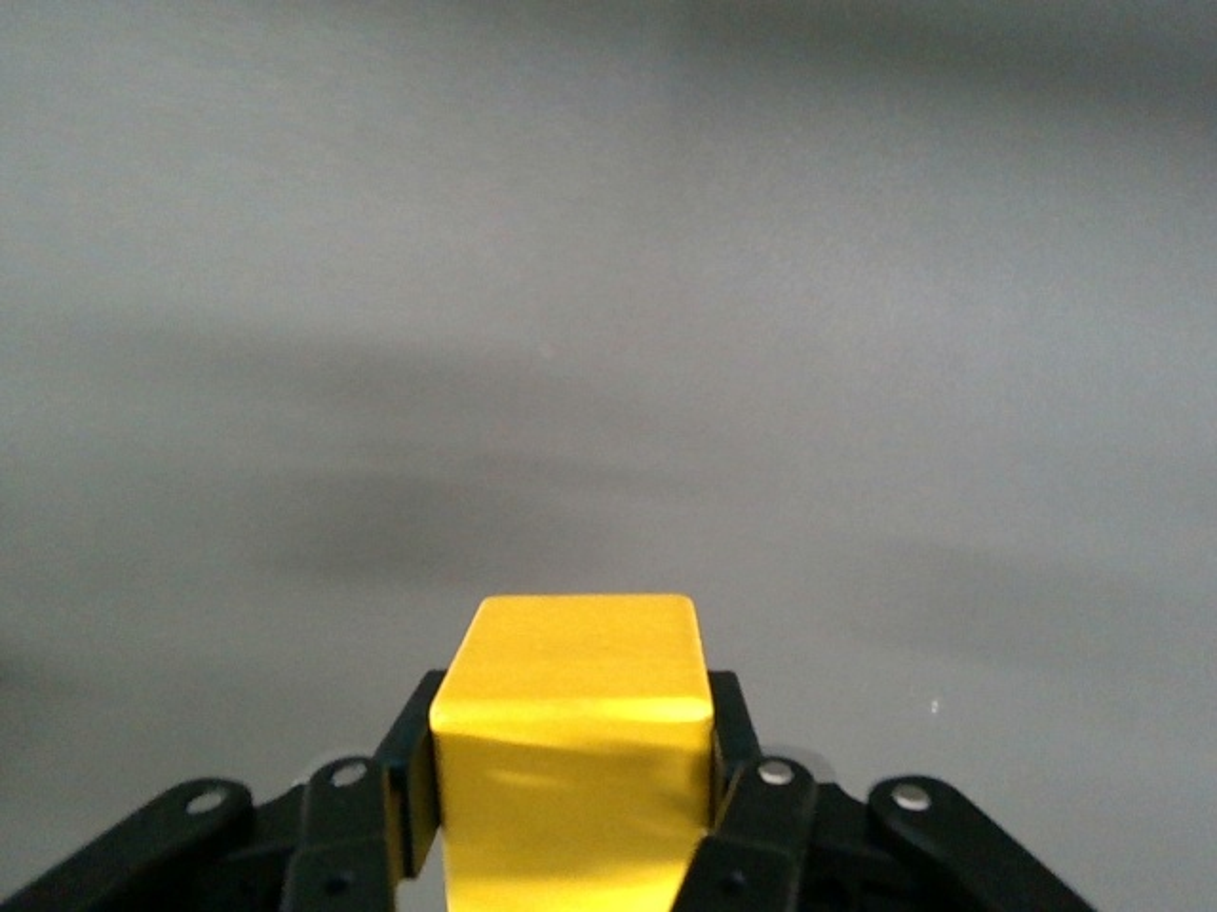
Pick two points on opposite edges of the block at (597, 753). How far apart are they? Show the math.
Real size ≈ 4.9 cm
Edge pixels: (434, 753), (714, 753)
Size in the image = 714 - 434 = 280 px
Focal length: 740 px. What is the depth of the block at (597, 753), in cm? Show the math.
Distance from the camera = focal length · real size / size in the image = 740 · 4.9 / 280 = 13.0 cm
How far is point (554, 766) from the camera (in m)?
0.127
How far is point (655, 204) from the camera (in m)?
0.347
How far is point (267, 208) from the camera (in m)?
0.353
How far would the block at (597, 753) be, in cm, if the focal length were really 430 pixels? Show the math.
Distance from the camera = focal length · real size / size in the image = 430 · 4.9 / 280 = 7.5 cm
